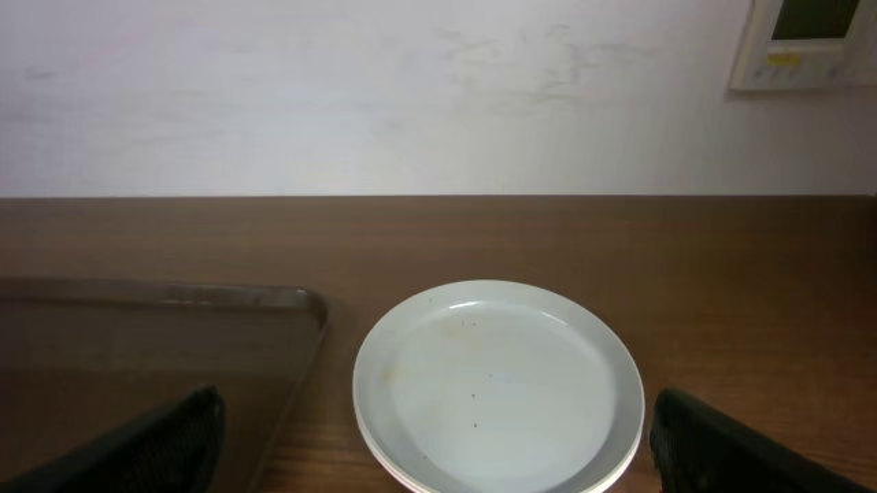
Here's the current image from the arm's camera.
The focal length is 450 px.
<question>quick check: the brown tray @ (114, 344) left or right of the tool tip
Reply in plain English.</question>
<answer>Relative to the gripper, the brown tray @ (114, 344) is on the left.</answer>
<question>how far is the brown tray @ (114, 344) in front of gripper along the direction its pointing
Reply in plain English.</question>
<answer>Measured along the approach axis, the fingertips are short of the brown tray @ (114, 344) by 22.3 centimeters.</answer>
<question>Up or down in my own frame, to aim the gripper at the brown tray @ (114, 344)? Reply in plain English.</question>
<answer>To aim directly at the brown tray @ (114, 344), the end effector must shift, in its own frame, down.</answer>
